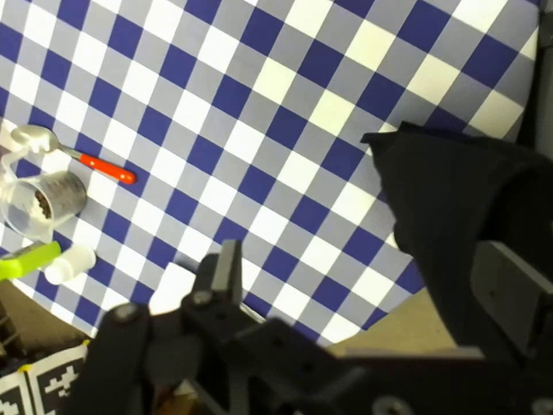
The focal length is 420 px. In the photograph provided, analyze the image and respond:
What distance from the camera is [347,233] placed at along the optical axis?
22.10 inches

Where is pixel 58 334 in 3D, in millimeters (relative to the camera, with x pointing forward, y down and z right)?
(1965, 589, -1014)

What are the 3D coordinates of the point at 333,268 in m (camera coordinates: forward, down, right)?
(0.583, 0.085, 0.079)

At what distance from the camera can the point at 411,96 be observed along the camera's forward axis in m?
0.490

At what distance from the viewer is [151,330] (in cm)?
10.4

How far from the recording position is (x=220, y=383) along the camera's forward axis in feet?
0.368

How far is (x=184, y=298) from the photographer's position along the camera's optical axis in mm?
116

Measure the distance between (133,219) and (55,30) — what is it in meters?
0.279

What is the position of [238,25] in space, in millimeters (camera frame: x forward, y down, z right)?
(512, -221, -46)

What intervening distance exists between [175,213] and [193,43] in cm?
23.4

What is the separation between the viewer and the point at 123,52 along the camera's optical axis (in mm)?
557

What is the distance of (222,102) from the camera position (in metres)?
0.546

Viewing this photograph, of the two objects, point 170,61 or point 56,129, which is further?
point 56,129

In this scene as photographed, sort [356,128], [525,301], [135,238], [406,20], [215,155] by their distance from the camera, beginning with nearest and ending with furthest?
[525,301] < [406,20] < [356,128] < [215,155] < [135,238]

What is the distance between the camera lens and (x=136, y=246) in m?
0.652

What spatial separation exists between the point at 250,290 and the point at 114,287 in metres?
0.233

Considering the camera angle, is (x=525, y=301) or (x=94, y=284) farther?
(x=94, y=284)

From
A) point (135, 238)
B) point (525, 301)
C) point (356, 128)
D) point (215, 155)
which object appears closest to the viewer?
point (525, 301)

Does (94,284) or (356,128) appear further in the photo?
(94,284)

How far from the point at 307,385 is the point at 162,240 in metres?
0.585

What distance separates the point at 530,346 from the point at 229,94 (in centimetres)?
47.4

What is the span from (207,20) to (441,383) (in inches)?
20.48

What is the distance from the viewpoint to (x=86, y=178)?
24.96 inches
